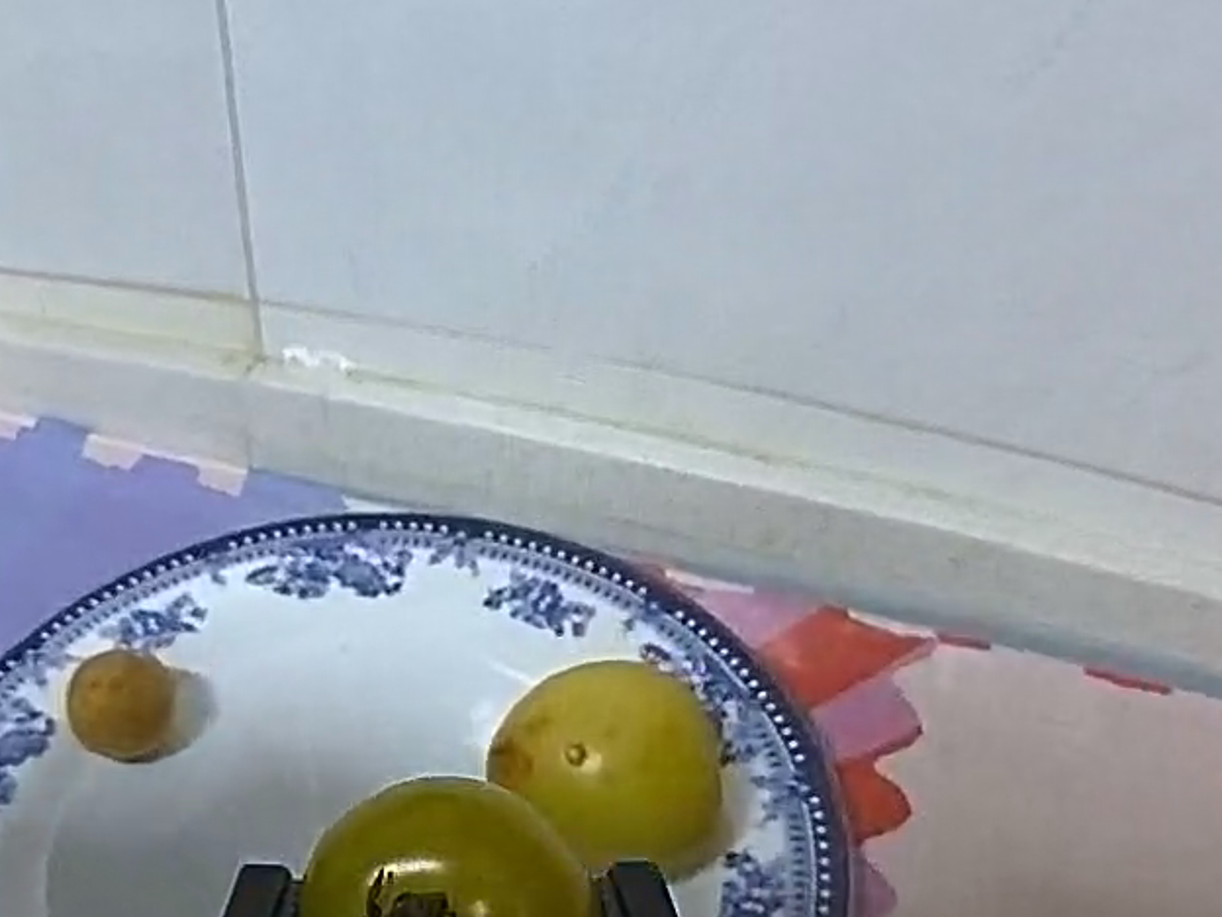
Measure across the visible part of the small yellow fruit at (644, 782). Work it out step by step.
Real span ~ 5.1 cm
Edge pixels: (537, 684), (716, 848)
Span in pixels = sqrt((716 - 537)**2 + (848 - 684)**2) = 243 px
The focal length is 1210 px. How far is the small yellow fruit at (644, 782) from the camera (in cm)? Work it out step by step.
Distance = focal length * real span / span in pixels = 1210 * 5.1 / 243 = 25.4 cm
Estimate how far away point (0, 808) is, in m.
0.273
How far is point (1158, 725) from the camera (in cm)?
27.7
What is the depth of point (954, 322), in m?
0.274
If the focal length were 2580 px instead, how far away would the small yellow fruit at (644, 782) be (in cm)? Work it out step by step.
Distance = focal length * real span / span in pixels = 2580 * 5.1 / 243 = 54.1 cm
